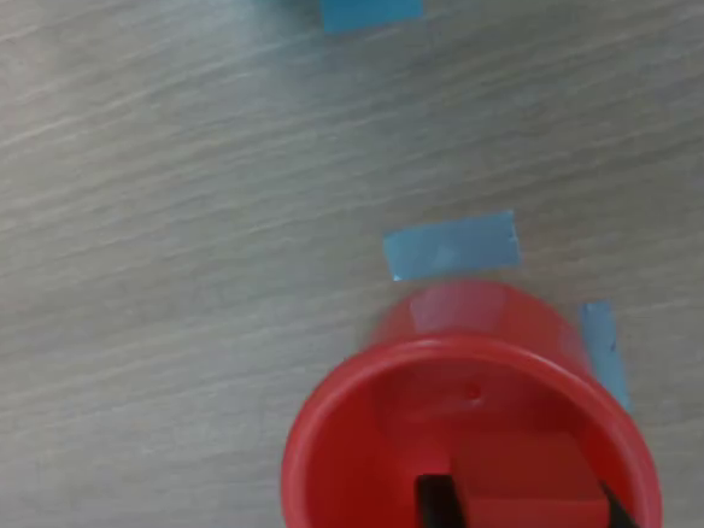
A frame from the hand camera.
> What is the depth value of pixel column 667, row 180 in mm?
224 millimeters.
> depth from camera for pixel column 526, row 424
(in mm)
254 millimeters.
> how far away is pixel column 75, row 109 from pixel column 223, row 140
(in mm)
53 millimeters.
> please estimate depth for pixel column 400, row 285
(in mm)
251 millimeters.
